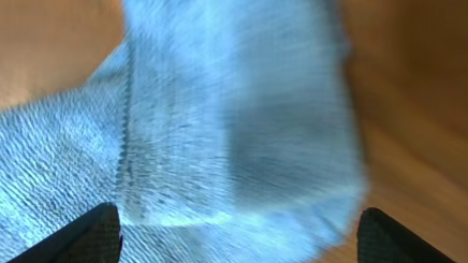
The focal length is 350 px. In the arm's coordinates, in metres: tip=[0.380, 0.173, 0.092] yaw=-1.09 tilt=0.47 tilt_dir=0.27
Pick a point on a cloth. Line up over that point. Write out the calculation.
Cloth: at (201, 135)
Going straight down, the gripper lands at: (219, 175)
Offset right in the image ≈ -0.010 m
Offset up in the image ≈ 0.022 m
Image right, in the arm's axes = (cos(yaw), sin(yaw)) = (cos(-1.09), sin(-1.09)) = (0.462, -0.887)
Image up, in the arm's axes = (-sin(yaw), cos(yaw)) = (0.887, 0.462)
Move = offset right · image right + offset up · image up = -0.010 · (0.462, -0.887) + 0.022 · (0.887, 0.462) = (0.015, 0.019) m
Target = tip + move = (0.380, 0.173) + (0.015, 0.019) = (0.395, 0.192) m
Distance to move = √(0.015² + 0.019²) = 0.024 m
Lined up before the move (within 0.02 m)? 0.024 ≥ 0.02, so no
